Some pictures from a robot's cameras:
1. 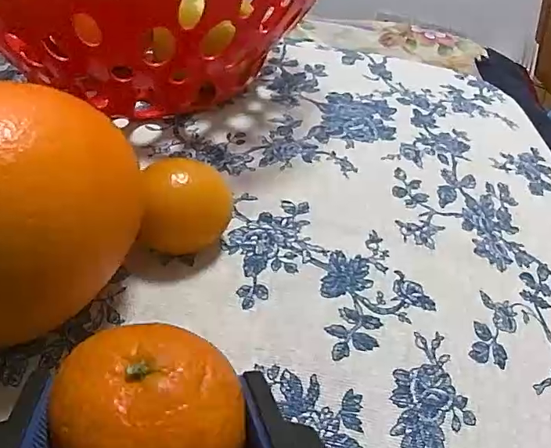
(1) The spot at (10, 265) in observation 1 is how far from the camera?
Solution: Around 10.0 cm.
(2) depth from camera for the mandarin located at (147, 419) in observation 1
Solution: Around 8.5 cm.
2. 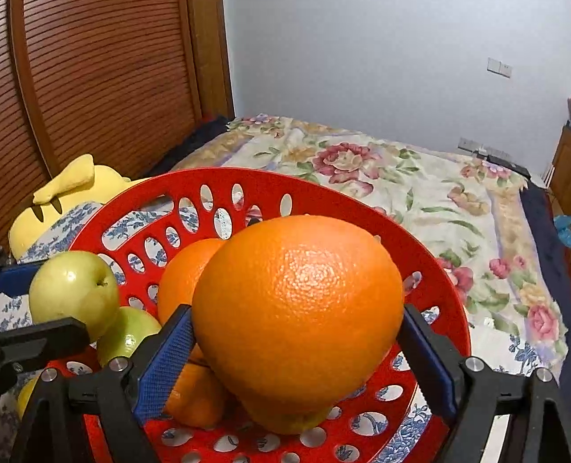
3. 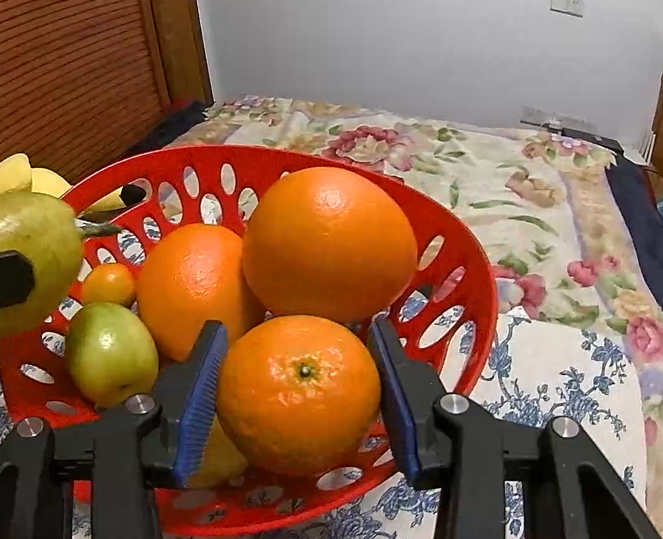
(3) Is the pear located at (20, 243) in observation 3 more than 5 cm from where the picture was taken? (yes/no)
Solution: Yes.
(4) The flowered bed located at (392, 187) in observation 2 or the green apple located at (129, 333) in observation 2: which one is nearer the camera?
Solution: The green apple.
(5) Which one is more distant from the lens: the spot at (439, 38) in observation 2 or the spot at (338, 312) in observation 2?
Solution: The spot at (439, 38) in observation 2.
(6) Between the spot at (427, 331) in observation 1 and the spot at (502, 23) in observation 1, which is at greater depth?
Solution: The spot at (502, 23) in observation 1.
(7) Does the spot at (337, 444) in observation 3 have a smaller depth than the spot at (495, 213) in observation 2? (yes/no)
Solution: Yes.
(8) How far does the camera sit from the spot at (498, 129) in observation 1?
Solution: Around 29.6 cm.
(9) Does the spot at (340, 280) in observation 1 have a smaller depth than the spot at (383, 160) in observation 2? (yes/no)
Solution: Yes.
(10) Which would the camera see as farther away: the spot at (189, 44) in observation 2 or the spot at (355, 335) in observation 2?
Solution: The spot at (189, 44) in observation 2.
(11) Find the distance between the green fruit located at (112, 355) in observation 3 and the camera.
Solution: Around 15.3 cm.
